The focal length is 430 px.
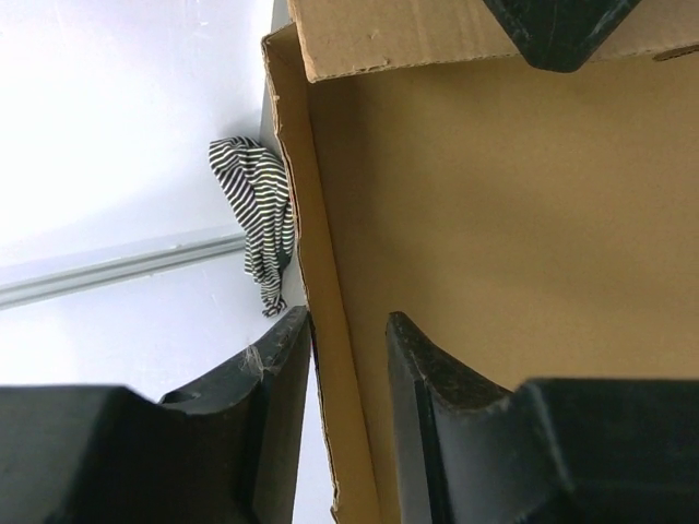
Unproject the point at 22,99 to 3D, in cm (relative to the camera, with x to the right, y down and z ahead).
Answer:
(-39.0, -19.5, 50.2)

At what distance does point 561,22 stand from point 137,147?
0.651m

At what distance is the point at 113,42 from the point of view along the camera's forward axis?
49.9cm

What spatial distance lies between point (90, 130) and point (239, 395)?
0.628 metres

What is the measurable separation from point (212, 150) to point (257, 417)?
24.29 inches

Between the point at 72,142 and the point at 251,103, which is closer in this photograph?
the point at 72,142

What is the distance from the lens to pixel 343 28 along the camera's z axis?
0.347 ft

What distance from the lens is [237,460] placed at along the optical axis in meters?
0.072

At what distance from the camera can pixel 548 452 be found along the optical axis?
0.036m

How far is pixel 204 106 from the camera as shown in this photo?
62.0 cm

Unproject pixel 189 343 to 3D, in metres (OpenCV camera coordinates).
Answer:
(-0.277, 0.137, 0.735)

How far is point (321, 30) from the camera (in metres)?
0.106

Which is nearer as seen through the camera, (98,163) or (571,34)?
(571,34)

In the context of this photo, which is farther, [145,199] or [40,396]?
[145,199]

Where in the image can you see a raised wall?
(328, 251)

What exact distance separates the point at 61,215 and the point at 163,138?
0.202 metres

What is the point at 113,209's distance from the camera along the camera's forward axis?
687 mm

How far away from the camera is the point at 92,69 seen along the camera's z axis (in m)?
0.511
